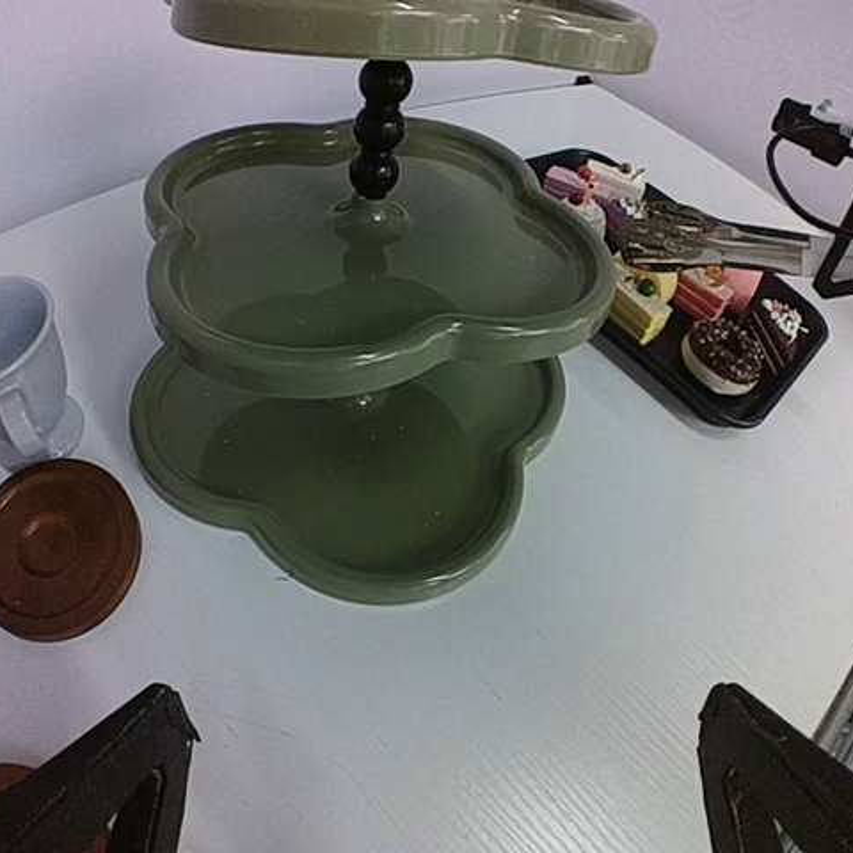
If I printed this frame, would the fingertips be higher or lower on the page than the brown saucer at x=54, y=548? Lower
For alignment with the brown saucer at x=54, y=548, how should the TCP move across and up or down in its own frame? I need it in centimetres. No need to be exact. 22 cm left, 10 cm down
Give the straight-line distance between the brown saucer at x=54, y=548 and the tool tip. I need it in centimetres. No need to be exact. 29 cm
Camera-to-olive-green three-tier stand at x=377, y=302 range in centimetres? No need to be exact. 24 cm
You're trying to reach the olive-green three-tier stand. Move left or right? Left
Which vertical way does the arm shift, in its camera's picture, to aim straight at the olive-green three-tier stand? Up
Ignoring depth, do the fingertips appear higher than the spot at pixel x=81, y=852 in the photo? Yes
